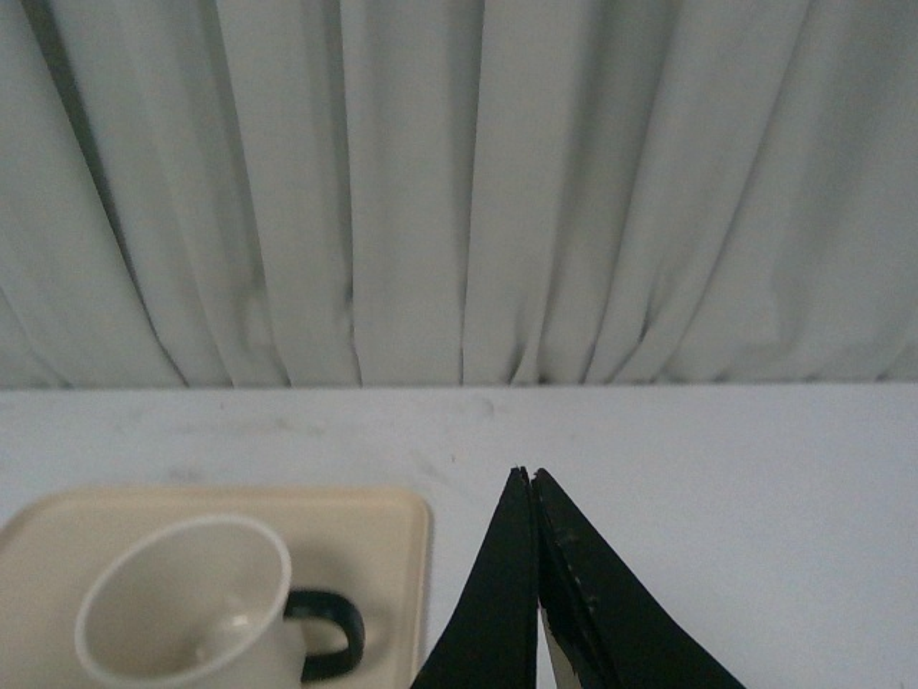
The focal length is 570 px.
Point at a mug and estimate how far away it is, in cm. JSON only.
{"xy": [187, 613], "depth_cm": 32.6}
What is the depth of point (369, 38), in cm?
37.7
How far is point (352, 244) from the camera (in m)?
0.477
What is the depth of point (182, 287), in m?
0.507
